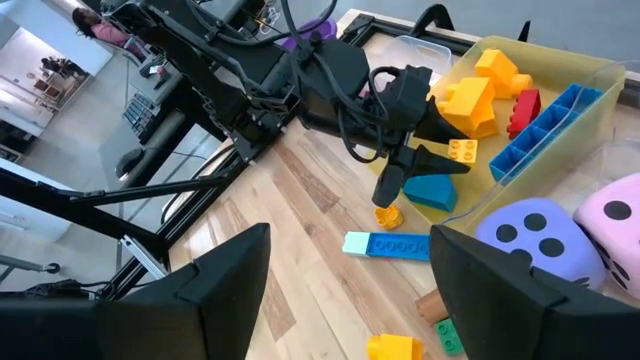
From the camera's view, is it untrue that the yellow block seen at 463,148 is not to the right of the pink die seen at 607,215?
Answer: No
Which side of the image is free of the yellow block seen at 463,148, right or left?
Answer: Left
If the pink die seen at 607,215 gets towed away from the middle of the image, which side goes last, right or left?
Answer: Left
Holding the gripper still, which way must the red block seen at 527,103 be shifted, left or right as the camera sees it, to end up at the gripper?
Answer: Left
